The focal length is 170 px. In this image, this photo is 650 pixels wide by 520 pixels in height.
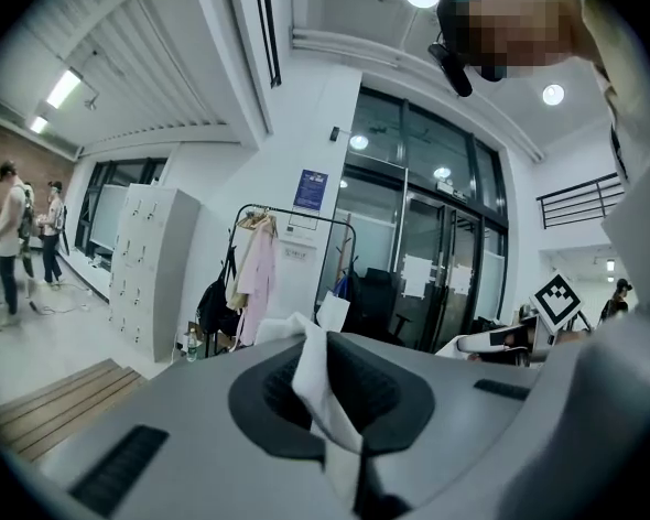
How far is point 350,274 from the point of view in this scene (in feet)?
4.29

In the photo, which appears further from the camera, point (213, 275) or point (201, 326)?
point (213, 275)

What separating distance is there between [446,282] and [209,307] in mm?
2890

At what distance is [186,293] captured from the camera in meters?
1.63

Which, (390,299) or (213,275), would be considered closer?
(213,275)

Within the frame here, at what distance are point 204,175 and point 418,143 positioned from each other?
11.124 feet

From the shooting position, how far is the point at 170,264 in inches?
53.52

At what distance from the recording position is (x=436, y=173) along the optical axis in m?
2.37

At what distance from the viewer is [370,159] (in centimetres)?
205.0

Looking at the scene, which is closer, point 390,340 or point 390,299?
point 390,340

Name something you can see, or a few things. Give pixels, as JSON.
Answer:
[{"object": "coat-hung clothes rack", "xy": [305, 212]}]

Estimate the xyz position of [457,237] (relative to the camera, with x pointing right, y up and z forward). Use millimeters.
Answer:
(2117, 338, 2235)

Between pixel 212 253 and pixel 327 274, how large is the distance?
139.0cm

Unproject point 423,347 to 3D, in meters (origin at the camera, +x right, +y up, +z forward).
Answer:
(1.485, -1.346, 2.173)

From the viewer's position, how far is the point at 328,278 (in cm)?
210.7

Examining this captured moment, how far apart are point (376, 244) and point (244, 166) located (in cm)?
192.5

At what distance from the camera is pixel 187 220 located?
58.31 inches

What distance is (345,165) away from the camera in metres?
2.06
